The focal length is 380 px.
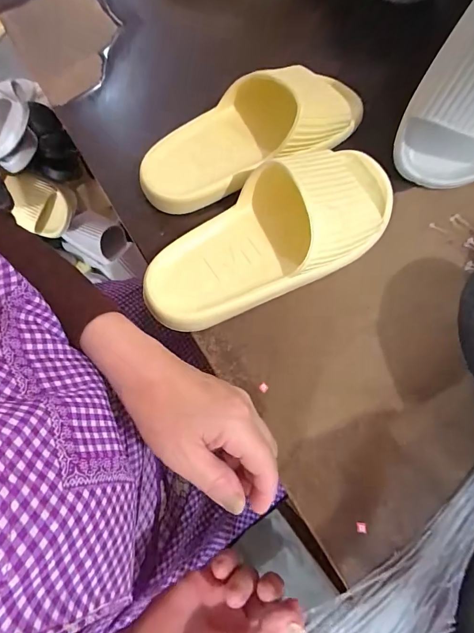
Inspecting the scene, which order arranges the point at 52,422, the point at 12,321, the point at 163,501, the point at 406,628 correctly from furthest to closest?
1. the point at 163,501
2. the point at 406,628
3. the point at 12,321
4. the point at 52,422

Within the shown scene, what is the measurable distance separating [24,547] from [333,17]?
1.865ft

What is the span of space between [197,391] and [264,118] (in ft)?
0.939

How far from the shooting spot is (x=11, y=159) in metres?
0.647

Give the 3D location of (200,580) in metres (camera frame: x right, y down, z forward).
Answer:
(-0.029, 0.199, 0.296)

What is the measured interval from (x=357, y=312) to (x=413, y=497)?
14.8 cm

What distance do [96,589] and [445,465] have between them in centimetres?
25.8

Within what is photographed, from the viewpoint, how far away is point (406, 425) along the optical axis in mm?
314

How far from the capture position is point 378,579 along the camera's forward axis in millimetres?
277

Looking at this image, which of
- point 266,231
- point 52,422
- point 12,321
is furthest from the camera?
point 266,231

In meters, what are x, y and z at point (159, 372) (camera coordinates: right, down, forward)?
(-0.051, 0.036, 0.247)

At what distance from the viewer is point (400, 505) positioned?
295mm

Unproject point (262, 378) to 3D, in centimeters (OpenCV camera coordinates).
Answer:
(2.0, 5.1, 31.8)

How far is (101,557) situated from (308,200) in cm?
26.7

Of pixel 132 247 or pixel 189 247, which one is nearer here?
pixel 189 247

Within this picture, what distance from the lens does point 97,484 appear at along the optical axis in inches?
7.75

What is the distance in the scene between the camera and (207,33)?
0.479 metres

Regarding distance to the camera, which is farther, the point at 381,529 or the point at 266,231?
the point at 266,231

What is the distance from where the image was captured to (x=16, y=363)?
0.215 metres

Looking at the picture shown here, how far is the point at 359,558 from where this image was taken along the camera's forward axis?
0.285 m

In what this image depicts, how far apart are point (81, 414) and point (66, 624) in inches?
3.60

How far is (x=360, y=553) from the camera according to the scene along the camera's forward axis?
286mm

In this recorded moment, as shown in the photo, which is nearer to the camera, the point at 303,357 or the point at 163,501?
the point at 303,357
